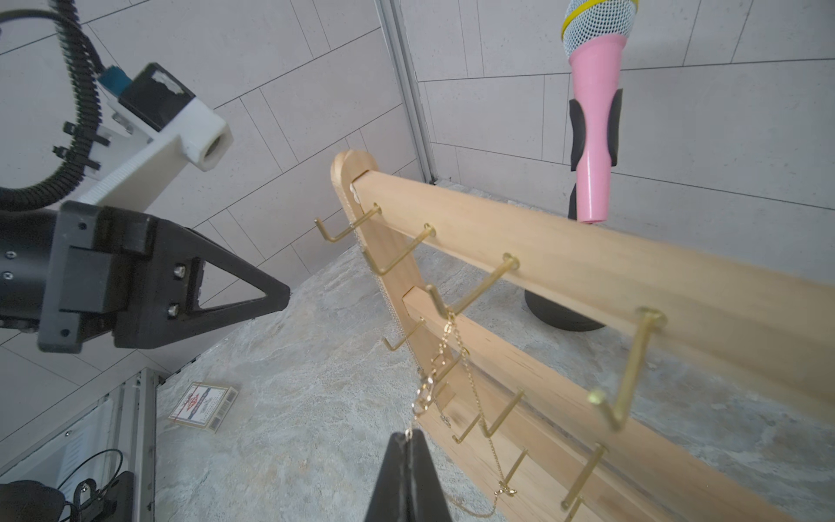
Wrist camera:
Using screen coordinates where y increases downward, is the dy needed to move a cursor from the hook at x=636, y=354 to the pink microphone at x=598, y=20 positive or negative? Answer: Negative
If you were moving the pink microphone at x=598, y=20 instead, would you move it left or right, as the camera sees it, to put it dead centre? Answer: Left
